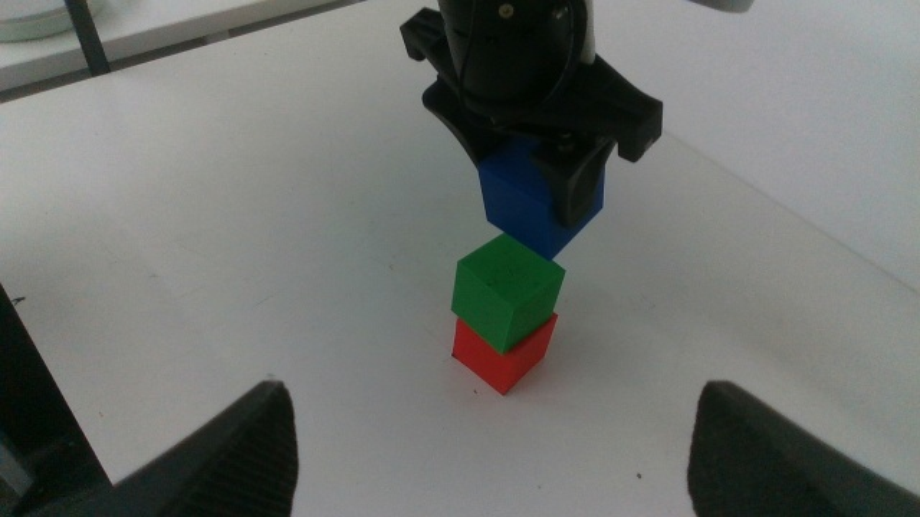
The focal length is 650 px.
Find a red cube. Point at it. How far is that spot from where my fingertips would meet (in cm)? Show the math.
Where the fingertips would meet: at (490, 436), depth ≈ 11.9 cm
Red cube: at (499, 368), depth ≈ 43.7 cm
Ahead = object depth - fingertip depth = 43.7 - 11.9 = 31.8 cm
Right of the fingertips ≈ 2.6 cm
Down from the fingertips ≈ 4.0 cm
Total distance = sqrt(ahead^2 + right^2 + down^2) = sqrt(31.8^2 + 2.6^2 + 4.0^2) = 32.2 cm
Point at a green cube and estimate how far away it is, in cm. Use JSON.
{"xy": [509, 280], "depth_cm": 39.3}
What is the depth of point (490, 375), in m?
0.451
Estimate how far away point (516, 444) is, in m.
0.432
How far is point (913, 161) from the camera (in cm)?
52.1
